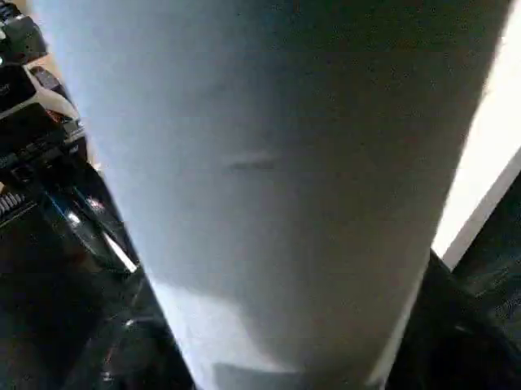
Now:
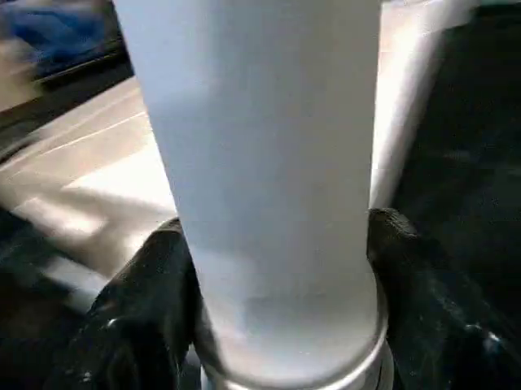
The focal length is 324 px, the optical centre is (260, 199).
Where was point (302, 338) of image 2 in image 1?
out of view
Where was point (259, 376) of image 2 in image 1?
out of view
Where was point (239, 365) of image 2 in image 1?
out of view
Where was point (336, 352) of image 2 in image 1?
out of view
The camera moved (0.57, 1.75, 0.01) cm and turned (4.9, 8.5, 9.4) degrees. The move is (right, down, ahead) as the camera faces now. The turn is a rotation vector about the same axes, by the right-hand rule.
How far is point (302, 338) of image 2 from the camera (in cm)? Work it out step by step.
Same point in image 1: out of view, so can't triangulate
Depth: about 7.1 cm
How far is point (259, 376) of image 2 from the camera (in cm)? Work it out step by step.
Same point in image 1: out of view, so can't triangulate
Depth: about 7.4 cm
